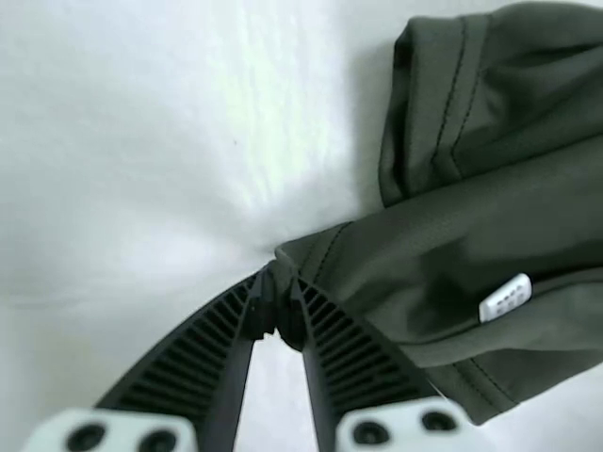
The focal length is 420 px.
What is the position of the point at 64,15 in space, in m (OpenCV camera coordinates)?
(-0.070, -0.062, 0.126)

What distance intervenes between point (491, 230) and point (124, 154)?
4.85 inches

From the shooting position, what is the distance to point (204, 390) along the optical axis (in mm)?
85

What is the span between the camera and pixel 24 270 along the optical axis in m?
0.16

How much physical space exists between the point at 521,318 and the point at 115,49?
0.16m

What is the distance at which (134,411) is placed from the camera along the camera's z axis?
78 mm

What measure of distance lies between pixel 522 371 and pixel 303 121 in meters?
0.12

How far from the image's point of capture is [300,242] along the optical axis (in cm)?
15.1

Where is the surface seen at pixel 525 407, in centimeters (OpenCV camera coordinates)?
(9.7, 7.8, 18.5)

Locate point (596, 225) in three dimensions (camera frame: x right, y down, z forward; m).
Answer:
(0.097, 0.000, 0.139)

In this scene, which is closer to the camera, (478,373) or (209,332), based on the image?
(209,332)

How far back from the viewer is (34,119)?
13.8 cm

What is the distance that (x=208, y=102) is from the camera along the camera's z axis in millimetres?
135

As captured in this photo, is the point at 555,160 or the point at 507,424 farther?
the point at 507,424

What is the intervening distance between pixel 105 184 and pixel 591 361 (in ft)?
0.62

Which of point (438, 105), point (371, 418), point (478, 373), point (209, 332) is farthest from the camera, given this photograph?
point (478, 373)

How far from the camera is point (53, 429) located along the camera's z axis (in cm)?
7.0

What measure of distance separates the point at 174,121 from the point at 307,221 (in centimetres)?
5.5

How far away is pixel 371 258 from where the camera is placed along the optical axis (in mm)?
139

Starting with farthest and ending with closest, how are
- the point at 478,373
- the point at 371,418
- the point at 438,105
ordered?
1. the point at 478,373
2. the point at 438,105
3. the point at 371,418

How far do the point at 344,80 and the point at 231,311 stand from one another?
0.08 m

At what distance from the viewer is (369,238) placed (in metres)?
0.14

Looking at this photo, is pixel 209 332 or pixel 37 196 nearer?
pixel 209 332
